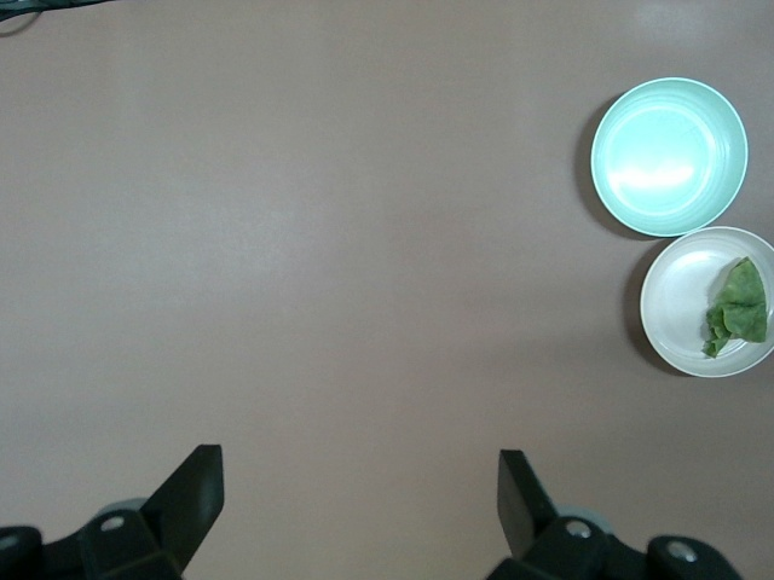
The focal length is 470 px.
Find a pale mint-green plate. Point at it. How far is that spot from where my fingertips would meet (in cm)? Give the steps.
Where the fingertips would meet: pixel (361, 472), depth ≈ 16.4 cm
Pale mint-green plate: pixel (670, 141), depth ≈ 60.6 cm
Forward = object depth − fingertip depth = 60.6 − 16.4 = 44.2 cm
Right of the fingertips ≈ 37.5 cm
Down from the fingertips ≈ -26.2 cm
Straight-line distance = √(forward² + right² + down²) = √(44.2² + 37.5² + (-26.2)²) = 63.6 cm
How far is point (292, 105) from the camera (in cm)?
61.3
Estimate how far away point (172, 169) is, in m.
0.621
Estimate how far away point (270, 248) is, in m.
0.628
